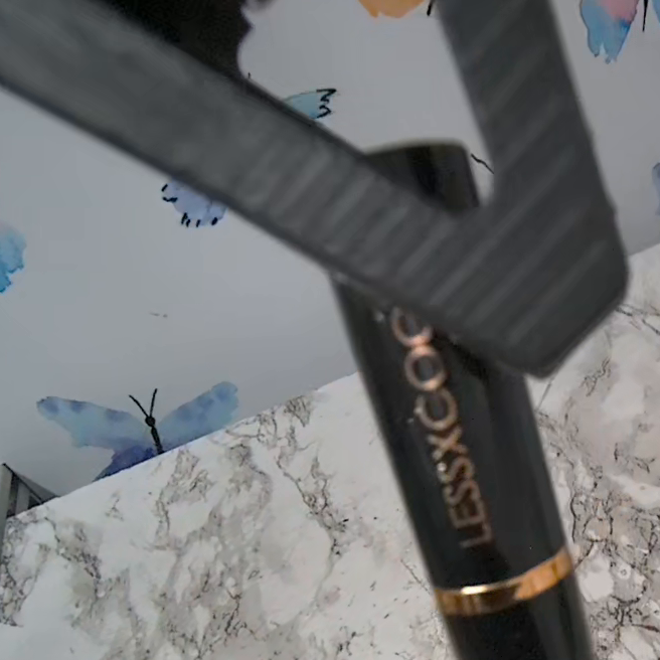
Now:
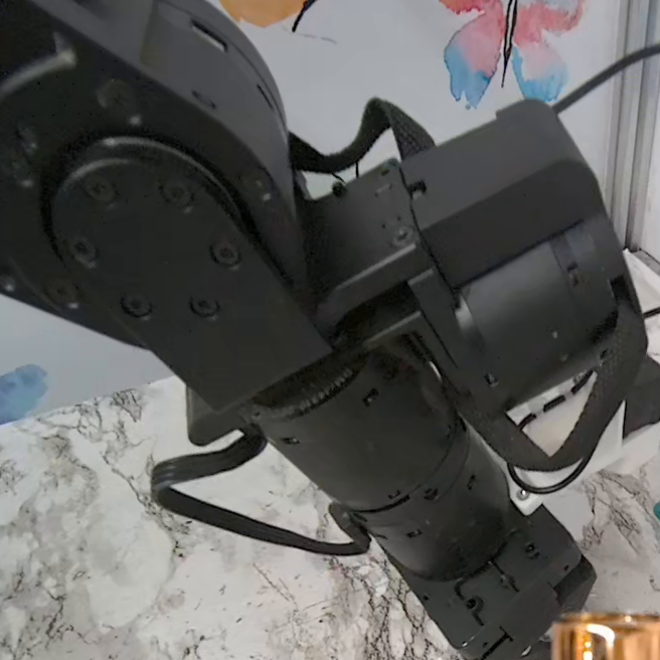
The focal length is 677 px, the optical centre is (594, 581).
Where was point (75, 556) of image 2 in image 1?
[251, 557]
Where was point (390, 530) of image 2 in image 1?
moved
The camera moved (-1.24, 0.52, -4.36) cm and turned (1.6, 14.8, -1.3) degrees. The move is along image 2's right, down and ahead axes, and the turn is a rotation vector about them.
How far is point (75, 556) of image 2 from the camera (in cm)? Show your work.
In image 1: (251, 557)
Lens distortion: small
Corrected for the turn = (251, 557) rotated by (-1.6, -14.8, 1.3) degrees = (-7, 562)
Disparity in x = -7 - 75 = -82 px
Pixels from centre = -7 - 594 = -601 px
Depth = (focal length * move right - pixels from centre * move ahead) / disparity = (677 * (-1.24) - (-601) * (-4.36)) / (-82) = (-839.48 - 2620.36) / (-82) = -3459.84 / (-82) = 42.2 cm
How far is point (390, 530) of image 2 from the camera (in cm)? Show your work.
In image 1: it moved, so can't triangulate
Depth by eye ≈ 22.1 cm
